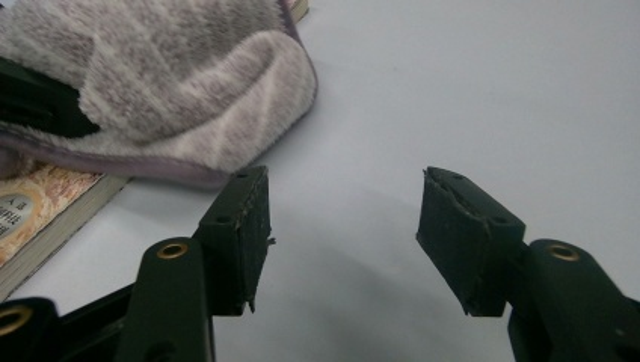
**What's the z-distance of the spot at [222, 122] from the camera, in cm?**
~13.8 centimetres

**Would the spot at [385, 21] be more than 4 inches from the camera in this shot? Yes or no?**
Yes

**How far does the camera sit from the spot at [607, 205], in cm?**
~14.2 centimetres

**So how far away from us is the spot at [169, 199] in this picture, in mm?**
~140 millimetres

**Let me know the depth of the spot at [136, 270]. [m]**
~0.120 metres

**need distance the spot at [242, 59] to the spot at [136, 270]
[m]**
~0.095 metres

